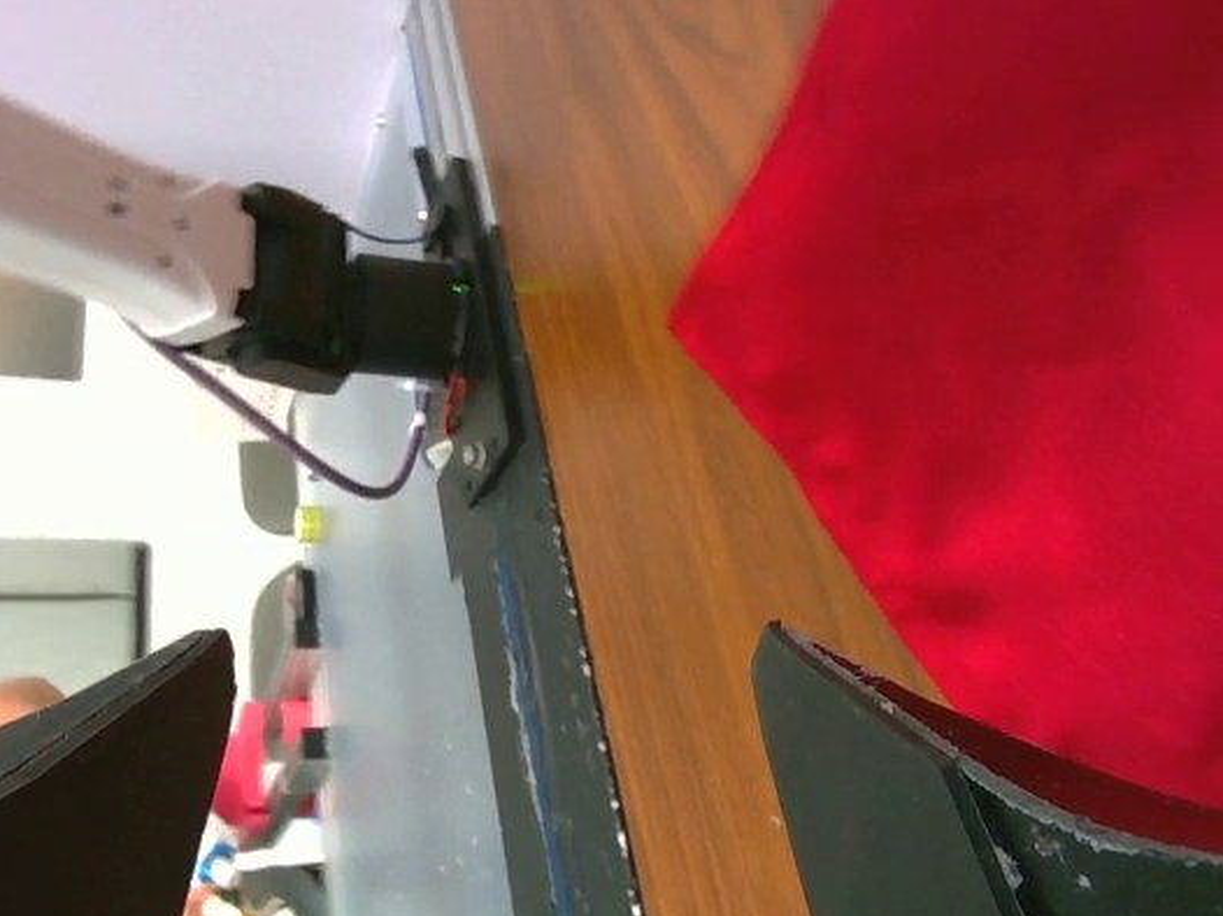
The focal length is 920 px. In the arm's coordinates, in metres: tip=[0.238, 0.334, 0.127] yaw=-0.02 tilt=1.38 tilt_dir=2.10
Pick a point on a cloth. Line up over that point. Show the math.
Cloth: pixel (954, 298)
Going straight down, the gripper lands at: (999, 640)
Error right in the picture ≈ -0.007 m
Error up in the picture ≈ 0.076 m
Picture right, in the arm's axes = (cos(yaw), sin(yaw)) = (cos(-0.02), sin(-0.02)) = (1.000, -0.020)
Picture up, in the arm's axes = (-sin(yaw), cos(yaw)) = (0.020, 1.000)
Move = error right * picture right + error up * picture up = -0.007 * (1.000, -0.020) + 0.076 * (0.020, 1.000) = (-0.005, 0.076) m
New position = tip + move = (0.238, 0.334) + (-0.005, 0.076) = (0.233, 0.410) m
Distance to move = sqrt((-0.005)^2 + 0.076^2) = 0.076 m
Lined up to begin with (within 0.02 m)? 0.076 >= 0.02, so no
